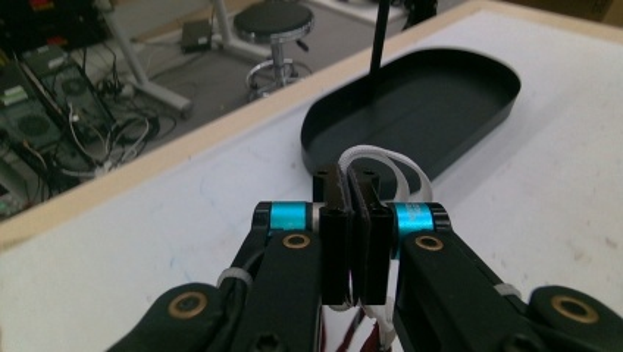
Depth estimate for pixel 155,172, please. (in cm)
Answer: approx. 36.9 cm
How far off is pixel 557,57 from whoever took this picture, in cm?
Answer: approx. 45.9 cm
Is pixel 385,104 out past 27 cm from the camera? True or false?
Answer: true
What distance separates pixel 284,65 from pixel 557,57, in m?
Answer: approx. 1.157 m
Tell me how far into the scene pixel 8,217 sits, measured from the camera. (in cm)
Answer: approx. 115.9 cm
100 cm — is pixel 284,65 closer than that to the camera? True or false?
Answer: false
